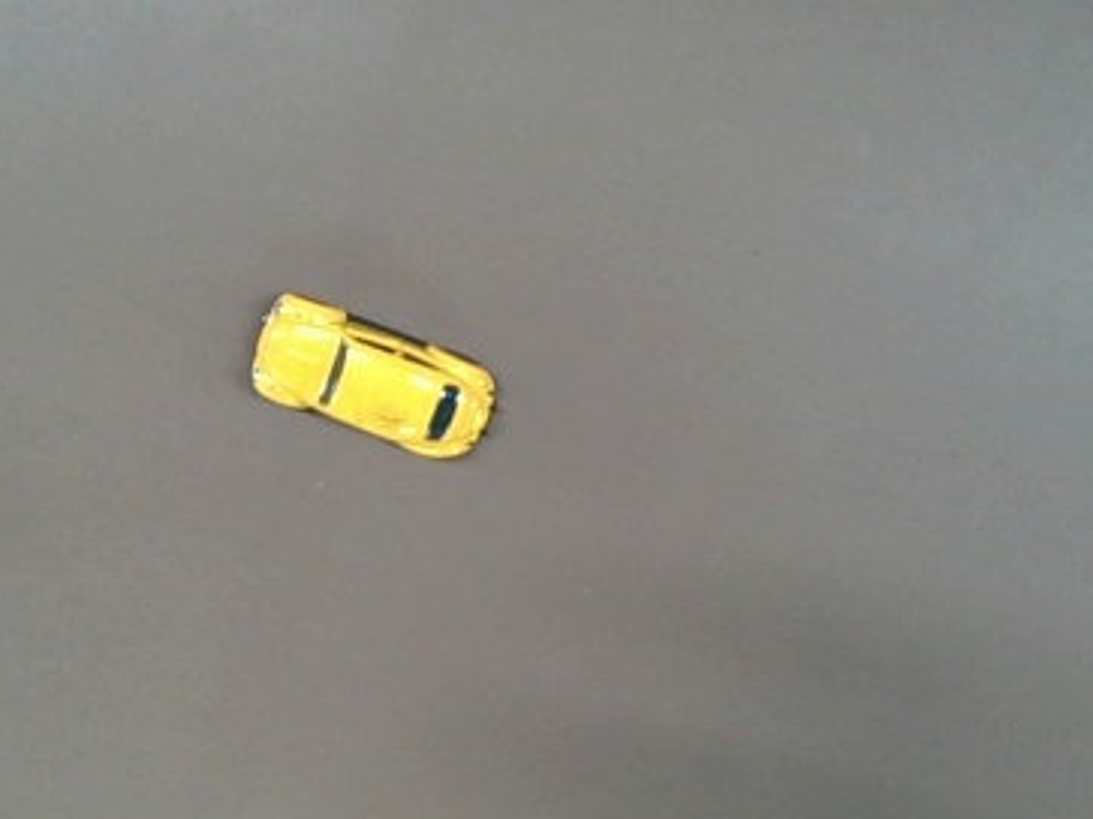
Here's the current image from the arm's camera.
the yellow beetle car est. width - 4 cm
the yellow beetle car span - 11 cm
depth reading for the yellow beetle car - 50 cm
